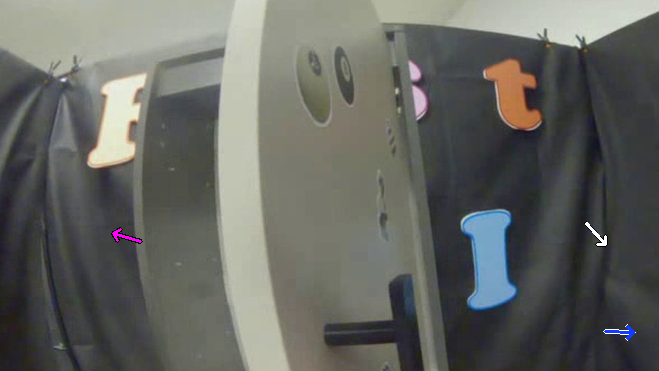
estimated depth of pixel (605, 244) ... 0.961m
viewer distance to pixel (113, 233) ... 0.909m
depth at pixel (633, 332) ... 0.773m
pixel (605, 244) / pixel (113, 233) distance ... 1.543m
